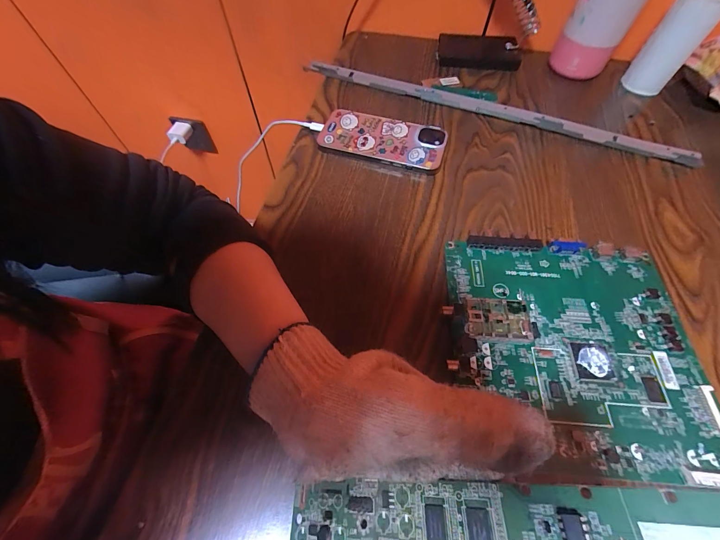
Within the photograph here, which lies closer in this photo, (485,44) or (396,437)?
(396,437)

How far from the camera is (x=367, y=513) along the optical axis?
147 millimetres

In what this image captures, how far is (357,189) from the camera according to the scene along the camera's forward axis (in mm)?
334

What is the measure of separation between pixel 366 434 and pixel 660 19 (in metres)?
0.582

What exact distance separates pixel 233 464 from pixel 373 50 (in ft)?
1.815

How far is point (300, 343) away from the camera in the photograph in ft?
0.555

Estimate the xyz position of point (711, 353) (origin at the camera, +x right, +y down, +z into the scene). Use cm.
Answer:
(27.8, 6.6, 24.3)

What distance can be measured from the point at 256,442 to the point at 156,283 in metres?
0.430

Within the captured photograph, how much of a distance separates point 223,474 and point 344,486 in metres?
0.103

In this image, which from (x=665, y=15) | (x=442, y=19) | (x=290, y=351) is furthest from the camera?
(x=442, y=19)

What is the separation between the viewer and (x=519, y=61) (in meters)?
0.428

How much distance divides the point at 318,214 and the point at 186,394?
20.0 cm

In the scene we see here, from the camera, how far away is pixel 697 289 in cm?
27.2

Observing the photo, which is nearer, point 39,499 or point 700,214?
point 39,499

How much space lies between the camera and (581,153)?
0.355 m

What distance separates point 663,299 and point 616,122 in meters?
0.279

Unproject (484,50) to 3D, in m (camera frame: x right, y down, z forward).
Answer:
(0.175, -0.307, 0.429)

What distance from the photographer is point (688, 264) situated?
11.11 inches

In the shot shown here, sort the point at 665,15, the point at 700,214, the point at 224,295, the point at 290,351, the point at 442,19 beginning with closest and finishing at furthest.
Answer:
the point at 290,351, the point at 224,295, the point at 700,214, the point at 665,15, the point at 442,19

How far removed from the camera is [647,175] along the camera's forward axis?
336mm

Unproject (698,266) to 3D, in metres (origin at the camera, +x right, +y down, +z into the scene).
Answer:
(0.310, -0.004, 0.282)

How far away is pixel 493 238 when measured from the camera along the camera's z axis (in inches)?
11.24

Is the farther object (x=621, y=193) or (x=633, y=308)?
(x=621, y=193)
